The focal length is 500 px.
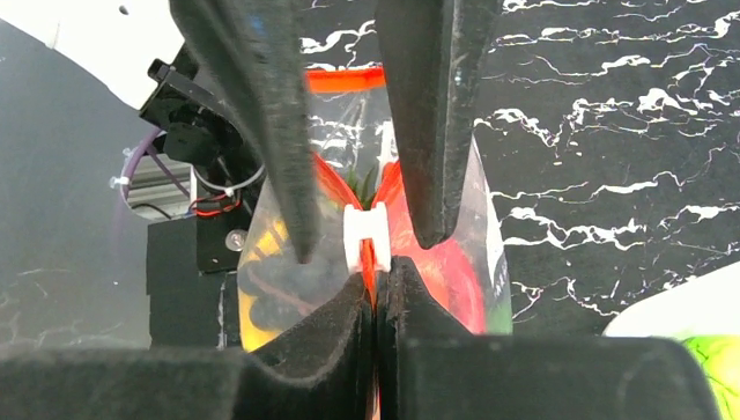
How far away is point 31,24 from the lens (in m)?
0.312

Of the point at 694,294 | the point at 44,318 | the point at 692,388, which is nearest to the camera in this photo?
the point at 692,388

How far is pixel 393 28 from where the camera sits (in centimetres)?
13.4

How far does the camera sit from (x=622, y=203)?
42.6cm

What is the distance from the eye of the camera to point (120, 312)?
1.358ft

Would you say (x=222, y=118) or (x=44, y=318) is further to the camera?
(x=44, y=318)

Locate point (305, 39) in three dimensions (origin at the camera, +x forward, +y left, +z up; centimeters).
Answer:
(53.9, 6.7, 18.1)

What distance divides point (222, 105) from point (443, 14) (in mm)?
263

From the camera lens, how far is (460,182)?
11.4cm

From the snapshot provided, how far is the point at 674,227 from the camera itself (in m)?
0.412

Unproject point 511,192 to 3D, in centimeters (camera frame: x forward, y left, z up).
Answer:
(43.7, -12.6, 1.5)

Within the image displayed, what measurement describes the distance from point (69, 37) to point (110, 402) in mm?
347

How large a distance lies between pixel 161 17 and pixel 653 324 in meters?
0.340

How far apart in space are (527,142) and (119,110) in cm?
39.7

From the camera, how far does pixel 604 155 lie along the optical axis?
0.449 meters

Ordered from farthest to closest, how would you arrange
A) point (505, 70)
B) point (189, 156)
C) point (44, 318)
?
point (505, 70) → point (44, 318) → point (189, 156)

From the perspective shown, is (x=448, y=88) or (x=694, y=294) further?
(x=694, y=294)

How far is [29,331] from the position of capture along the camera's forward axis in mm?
414

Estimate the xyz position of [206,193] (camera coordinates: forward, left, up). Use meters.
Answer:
(0.450, 0.142, 0.014)

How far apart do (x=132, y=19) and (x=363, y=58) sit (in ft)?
0.817

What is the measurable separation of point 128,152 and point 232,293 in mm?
182

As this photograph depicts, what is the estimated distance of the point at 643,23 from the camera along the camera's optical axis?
51.9cm

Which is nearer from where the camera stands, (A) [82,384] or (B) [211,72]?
(A) [82,384]
